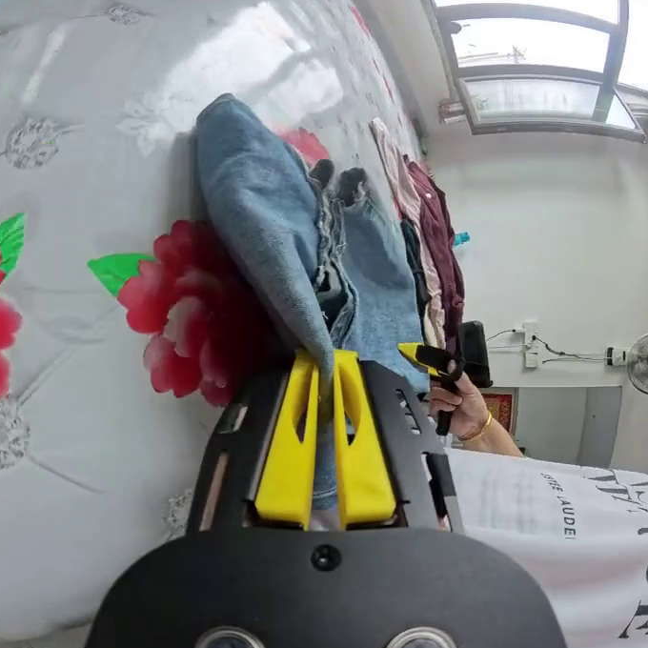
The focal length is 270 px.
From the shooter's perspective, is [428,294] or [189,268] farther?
[428,294]

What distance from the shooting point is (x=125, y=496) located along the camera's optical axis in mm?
98

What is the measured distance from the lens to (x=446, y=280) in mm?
873

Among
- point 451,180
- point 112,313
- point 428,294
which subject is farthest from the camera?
point 451,180

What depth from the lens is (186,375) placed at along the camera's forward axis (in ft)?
0.492

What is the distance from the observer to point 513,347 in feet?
5.336

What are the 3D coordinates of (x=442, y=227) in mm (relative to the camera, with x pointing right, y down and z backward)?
(416, -351, -870)

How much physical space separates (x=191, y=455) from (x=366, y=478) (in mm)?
126

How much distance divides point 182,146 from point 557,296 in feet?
7.151

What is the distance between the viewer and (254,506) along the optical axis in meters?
0.060

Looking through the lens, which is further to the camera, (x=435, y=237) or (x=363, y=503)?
(x=435, y=237)

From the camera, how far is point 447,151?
6.162 ft

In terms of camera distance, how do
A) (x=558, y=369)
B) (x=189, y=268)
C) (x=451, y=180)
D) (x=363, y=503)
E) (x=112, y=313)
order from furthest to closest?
(x=451, y=180) > (x=558, y=369) > (x=189, y=268) > (x=112, y=313) > (x=363, y=503)

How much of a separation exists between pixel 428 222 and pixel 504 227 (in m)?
1.358

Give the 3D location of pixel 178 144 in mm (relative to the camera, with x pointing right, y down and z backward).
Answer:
(-100, -126, -148)

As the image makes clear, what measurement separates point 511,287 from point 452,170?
106.8cm

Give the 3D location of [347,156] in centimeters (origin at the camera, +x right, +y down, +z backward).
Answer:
(3.7, -28.6, -41.1)

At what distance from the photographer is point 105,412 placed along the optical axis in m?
0.103

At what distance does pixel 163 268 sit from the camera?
14.4 cm

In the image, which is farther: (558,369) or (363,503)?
(558,369)

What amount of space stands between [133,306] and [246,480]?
117mm

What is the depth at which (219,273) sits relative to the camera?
182mm

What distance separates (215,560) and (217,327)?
15.4 cm
